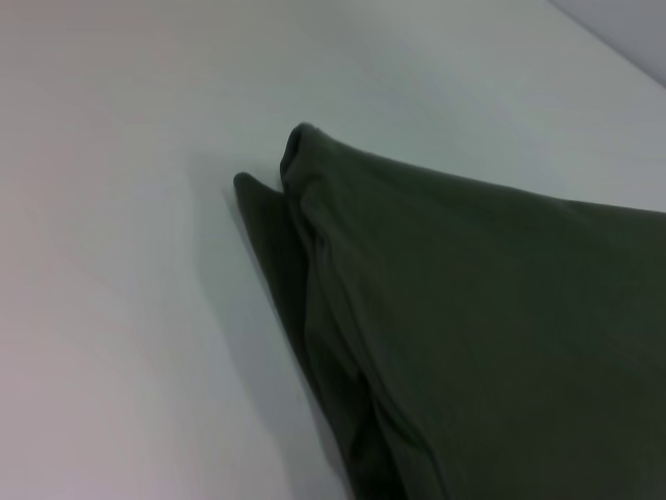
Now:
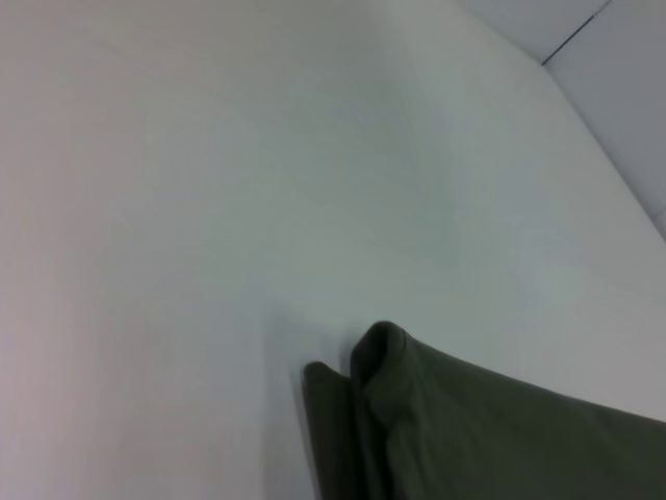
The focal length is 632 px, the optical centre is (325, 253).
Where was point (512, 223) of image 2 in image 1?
[534, 135]
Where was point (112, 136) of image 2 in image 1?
[87, 147]
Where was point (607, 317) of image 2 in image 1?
[664, 201]
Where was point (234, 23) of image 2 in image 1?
[190, 17]
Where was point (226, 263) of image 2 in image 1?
[236, 238]
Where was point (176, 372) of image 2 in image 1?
[208, 354]
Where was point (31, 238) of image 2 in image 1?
[23, 259]
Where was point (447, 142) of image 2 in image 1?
[443, 75]
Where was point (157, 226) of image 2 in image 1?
[154, 220]
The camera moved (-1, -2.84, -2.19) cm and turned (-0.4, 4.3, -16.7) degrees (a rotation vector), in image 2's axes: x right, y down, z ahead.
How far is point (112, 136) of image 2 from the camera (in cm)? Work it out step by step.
Match in image 1: (87, 147)
Lens distortion: small
Without the rotation = (87, 147) rotated by (0.4, -4.3, 16.7) degrees = (74, 66)
Disparity in y = 66 − 136 = -70 px
Pixels from centre = 66 − 253 = -187 px
Depth = (focal length × move down − pixels from centre × move ahead) ÷ disparity = (632 × (-2.84) − (-187) × (-2.19)) ÷ (-70) = (-1794.88 − 409.53) ÷ (-70) = -2204.41 ÷ (-70) = 31.5 cm
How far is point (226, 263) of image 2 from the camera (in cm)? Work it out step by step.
Match in image 1: (236, 238)
Lens distortion: small
Without the rotation = (236, 238) rotated by (0.4, -4.3, 16.7) degrees = (197, 201)
Disparity in y = 201 − 263 = -62 px
Pixels from centre = 201 − 253 = -52 px
Depth = (focal length × move down − pixels from centre × move ahead) ÷ disparity = (632 × (-2.84) − (-52) × (-2.19)) ÷ (-62) = (-1794.88 − 113.88) ÷ (-62) = -1908.76 ÷ (-62) = 30.8 cm
